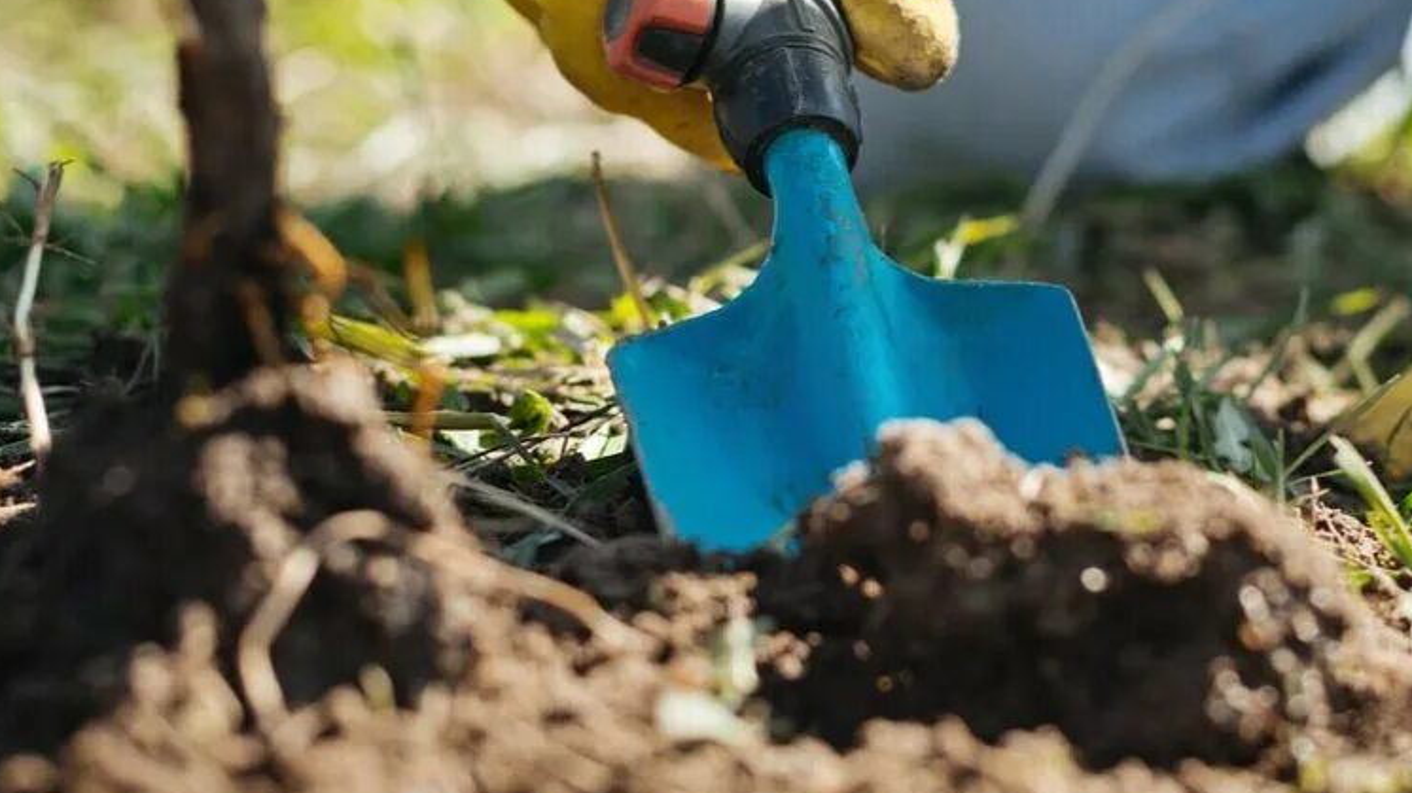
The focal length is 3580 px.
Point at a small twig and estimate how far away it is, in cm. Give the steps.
Position in the image: (27, 315)
Edges: (35, 462), (52, 159)
Span in pixels = sqrt((52 - 35)**2 + (462 - 159)**2) = 303 px
Actual span ~ 4.8 cm
Depth = focal length * actual span / span in pixels = 3580 * 4.8 / 303 = 56.7 cm
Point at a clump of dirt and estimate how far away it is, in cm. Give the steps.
Position in the image: (1068, 606)
Edges: (773, 576), (1371, 644)
Span in pixels = sqrt((1371 - 773)**2 + (644 - 576)**2) = 602 px
Actual span ~ 9.0 cm
Depth = focal length * actual span / span in pixels = 3580 * 9.0 / 602 = 53.5 cm
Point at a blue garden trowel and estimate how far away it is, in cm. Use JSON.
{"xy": [822, 271], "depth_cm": 61.2}
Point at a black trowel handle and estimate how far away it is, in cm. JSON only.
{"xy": [739, 14], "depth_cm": 61.7}
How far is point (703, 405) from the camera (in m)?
0.609
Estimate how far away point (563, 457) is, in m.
0.626
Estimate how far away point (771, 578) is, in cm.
55.5
